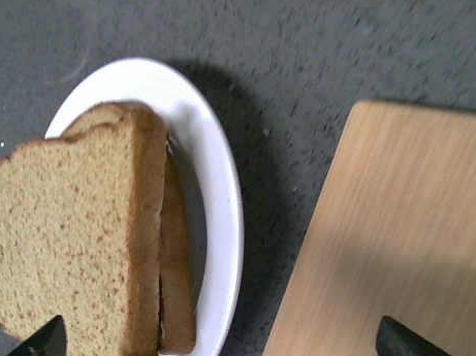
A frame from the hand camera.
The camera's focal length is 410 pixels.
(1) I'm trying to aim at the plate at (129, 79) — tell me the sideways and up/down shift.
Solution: 36 millimeters left, 30 millimeters up
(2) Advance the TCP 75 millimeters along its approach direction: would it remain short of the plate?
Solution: yes
